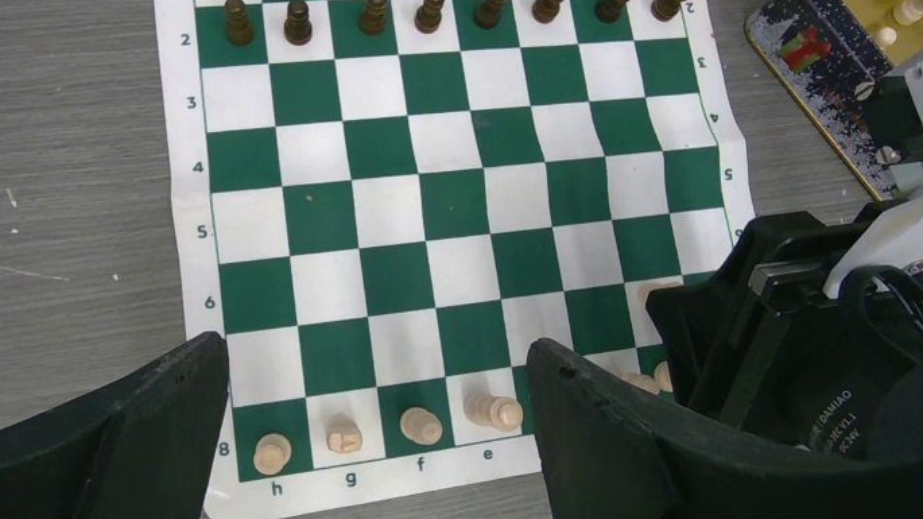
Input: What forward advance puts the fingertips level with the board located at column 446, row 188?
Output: 165 millimeters.
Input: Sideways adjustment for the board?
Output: 37 millimeters right.
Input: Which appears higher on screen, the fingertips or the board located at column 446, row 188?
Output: The board located at column 446, row 188.
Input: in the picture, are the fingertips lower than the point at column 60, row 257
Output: Yes.
